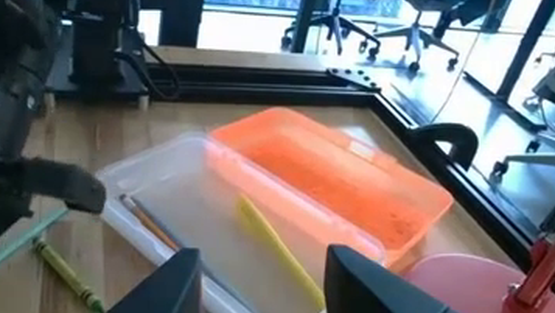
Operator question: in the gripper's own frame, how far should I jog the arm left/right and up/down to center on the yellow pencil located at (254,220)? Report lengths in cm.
Right 2.3 centimetres; down 13.1 centimetres.
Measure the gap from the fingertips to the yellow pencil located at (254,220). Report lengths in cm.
Around 33.2 centimetres.
